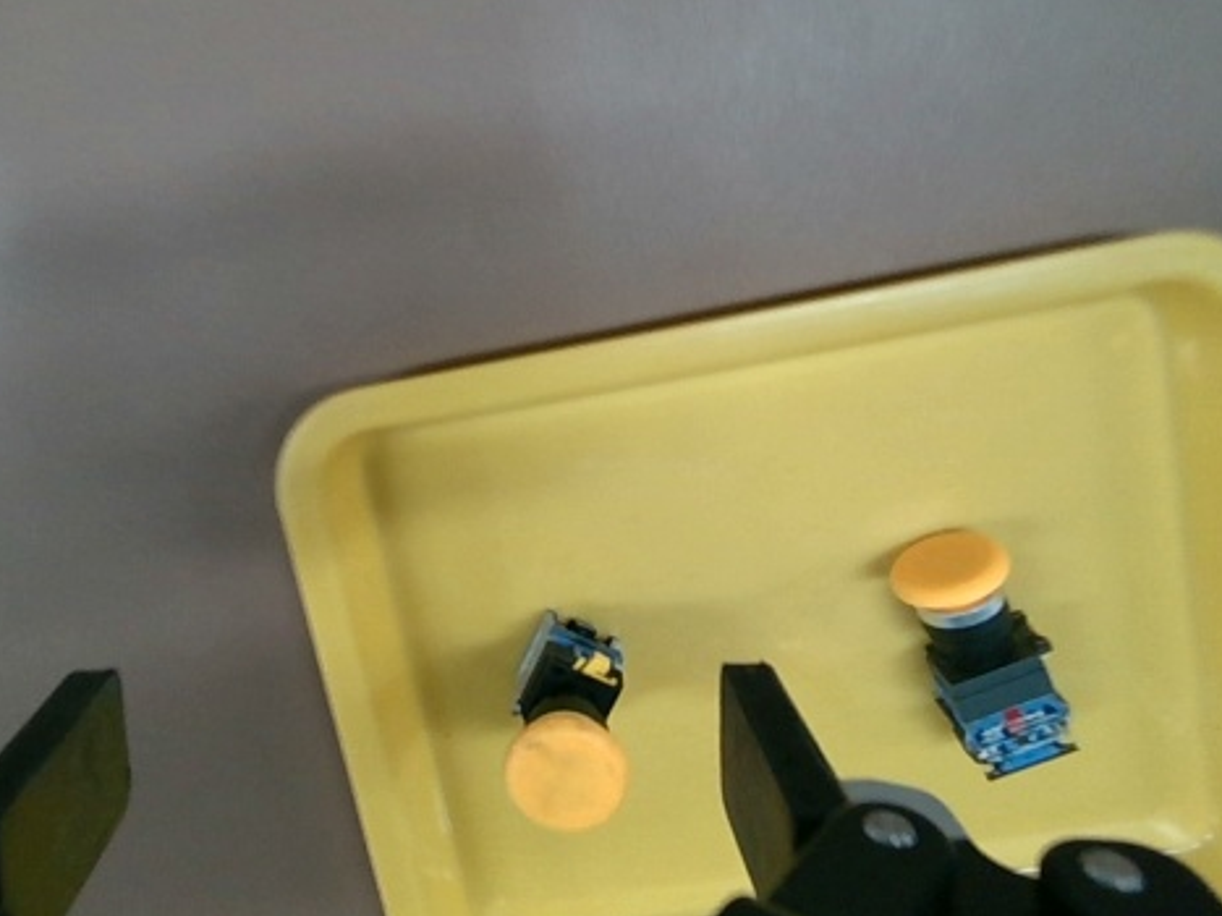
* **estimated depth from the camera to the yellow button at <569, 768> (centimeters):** 31
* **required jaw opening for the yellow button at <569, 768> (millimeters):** 38
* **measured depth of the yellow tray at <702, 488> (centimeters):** 37
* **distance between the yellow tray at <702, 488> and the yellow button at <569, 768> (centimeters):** 11
